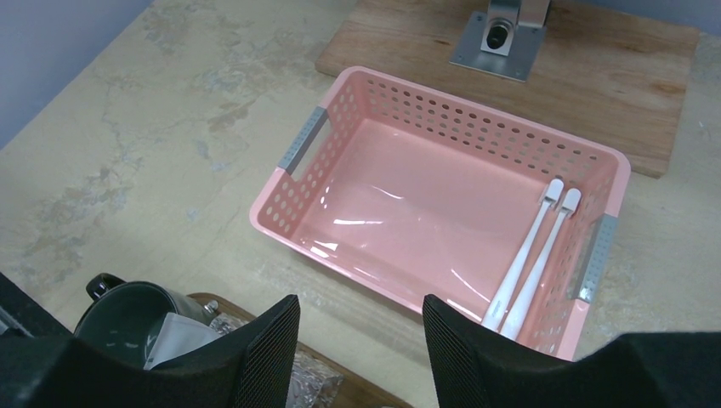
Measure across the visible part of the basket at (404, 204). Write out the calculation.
Real size ≈ 30.0 cm
Edge pixels: (284, 154), (605, 260)
Size in the image = √((605 - 284)² + (260 - 154)²) = 338 px
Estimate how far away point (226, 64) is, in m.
0.548
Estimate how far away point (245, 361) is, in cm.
7.8
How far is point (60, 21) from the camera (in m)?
0.555
